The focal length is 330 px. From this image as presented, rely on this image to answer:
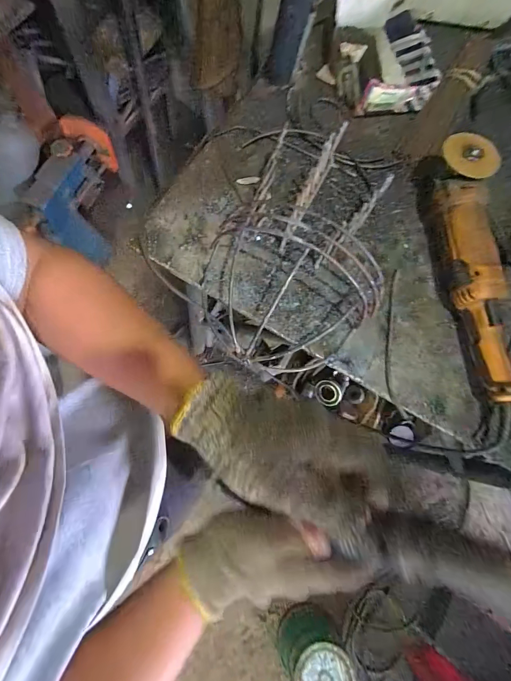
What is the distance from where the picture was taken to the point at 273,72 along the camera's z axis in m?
0.56

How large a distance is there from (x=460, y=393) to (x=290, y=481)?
36.5 cm

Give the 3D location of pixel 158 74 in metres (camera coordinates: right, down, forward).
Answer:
(-0.361, -0.990, 1.089)

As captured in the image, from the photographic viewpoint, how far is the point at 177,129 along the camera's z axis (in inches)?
49.32

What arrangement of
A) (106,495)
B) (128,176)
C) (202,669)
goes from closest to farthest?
(106,495) → (202,669) → (128,176)

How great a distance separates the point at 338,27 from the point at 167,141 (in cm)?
88.4

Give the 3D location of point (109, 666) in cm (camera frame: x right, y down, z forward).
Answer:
(-11.3, 24.2, 27.1)

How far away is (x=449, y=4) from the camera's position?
0.61 meters

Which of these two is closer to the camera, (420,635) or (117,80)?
(117,80)

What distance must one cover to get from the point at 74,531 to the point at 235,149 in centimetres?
55.5

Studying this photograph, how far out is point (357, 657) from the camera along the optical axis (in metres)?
1.26

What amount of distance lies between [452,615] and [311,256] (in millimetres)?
1322

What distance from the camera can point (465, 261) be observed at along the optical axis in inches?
19.18

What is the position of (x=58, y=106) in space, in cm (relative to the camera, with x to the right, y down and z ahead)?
(-77.0, -91.5, 112.3)

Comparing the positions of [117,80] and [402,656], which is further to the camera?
[402,656]

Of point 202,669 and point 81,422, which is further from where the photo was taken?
point 202,669

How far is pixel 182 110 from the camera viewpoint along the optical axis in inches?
48.03

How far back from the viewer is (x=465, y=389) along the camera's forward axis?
0.50 metres

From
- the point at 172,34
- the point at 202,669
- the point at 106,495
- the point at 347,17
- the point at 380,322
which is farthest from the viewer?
the point at 202,669

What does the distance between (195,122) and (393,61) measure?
0.90 meters

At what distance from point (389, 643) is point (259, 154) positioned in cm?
153.9

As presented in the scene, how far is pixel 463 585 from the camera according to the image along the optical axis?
1.23 m

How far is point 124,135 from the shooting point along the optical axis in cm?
121.1
